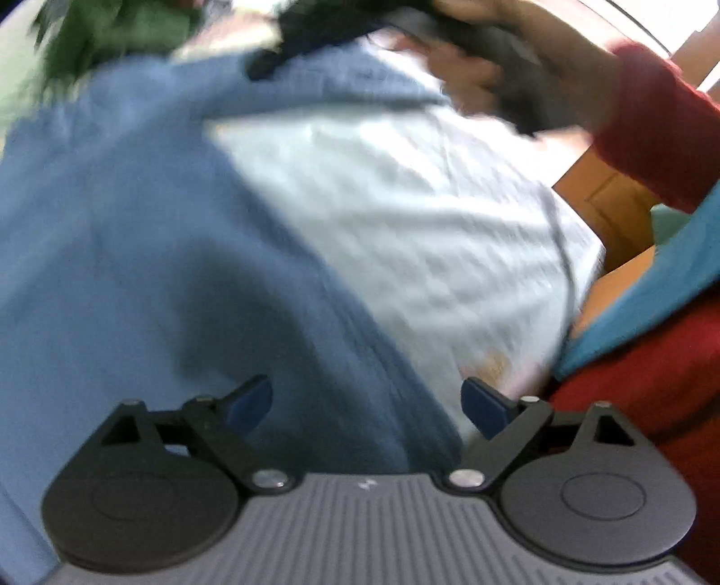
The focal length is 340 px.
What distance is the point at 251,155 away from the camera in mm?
217

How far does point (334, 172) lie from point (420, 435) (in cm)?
17.9

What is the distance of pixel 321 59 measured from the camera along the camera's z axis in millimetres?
281

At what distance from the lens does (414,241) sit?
0.704 feet

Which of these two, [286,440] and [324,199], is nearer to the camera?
[286,440]

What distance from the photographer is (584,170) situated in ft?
3.846

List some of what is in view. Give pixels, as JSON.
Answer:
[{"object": "red sleeve", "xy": [652, 130]}]

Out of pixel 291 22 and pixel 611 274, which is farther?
pixel 611 274

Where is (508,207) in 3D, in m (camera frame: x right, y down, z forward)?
(0.116, -0.076, 0.257)

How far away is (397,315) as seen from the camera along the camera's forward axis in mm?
194

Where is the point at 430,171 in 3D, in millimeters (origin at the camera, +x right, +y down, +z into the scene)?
(46, -97, 241)

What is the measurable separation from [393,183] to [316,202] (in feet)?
0.190

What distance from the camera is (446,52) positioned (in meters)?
0.156

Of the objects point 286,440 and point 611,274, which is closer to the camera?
point 286,440

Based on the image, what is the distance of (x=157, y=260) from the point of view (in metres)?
0.176

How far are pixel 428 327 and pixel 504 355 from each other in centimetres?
5.6

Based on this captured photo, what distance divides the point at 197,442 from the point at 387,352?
0.407ft

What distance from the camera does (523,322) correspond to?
217mm
